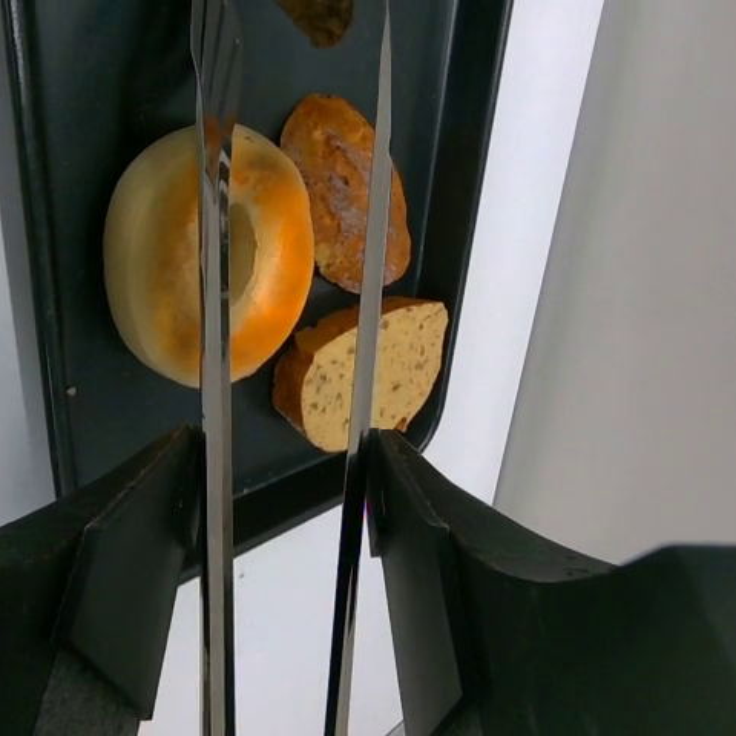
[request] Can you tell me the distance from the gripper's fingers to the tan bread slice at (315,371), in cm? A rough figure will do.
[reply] 14 centimeters.
